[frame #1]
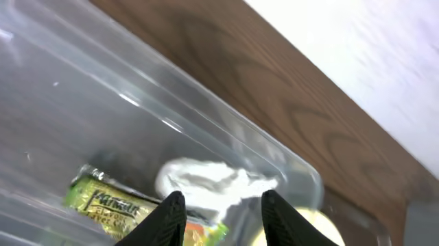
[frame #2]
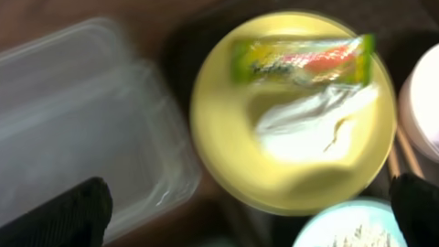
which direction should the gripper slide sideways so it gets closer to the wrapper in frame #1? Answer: left
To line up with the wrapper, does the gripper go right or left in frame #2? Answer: right
